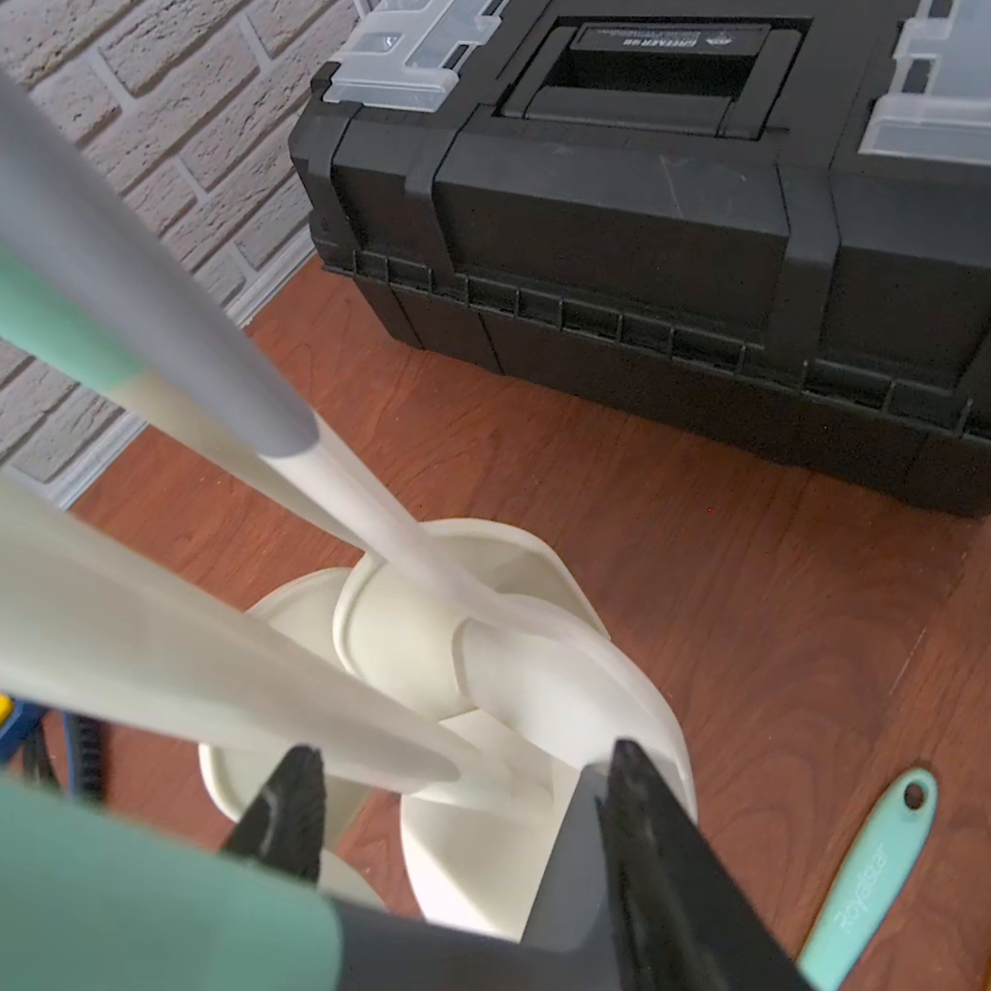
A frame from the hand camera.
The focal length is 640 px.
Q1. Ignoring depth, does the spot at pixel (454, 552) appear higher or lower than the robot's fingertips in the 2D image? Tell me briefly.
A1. In the 2D image, the spot at pixel (454, 552) appears higher than the robot's fingertips.

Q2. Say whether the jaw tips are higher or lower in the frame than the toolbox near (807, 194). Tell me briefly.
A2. In the frame, the jaw tips appear lower than the toolbox near (807, 194).

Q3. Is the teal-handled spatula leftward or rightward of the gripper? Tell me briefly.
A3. Should be right.

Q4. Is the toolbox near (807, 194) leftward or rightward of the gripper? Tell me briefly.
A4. Should be right.

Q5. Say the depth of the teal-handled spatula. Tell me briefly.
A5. About 26.8cm.

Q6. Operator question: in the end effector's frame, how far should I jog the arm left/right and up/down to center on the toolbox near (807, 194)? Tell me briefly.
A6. Move the gripper 12.3cm right and 5.1cm up.

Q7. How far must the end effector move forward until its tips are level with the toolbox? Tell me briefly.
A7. Still 18.4cm.

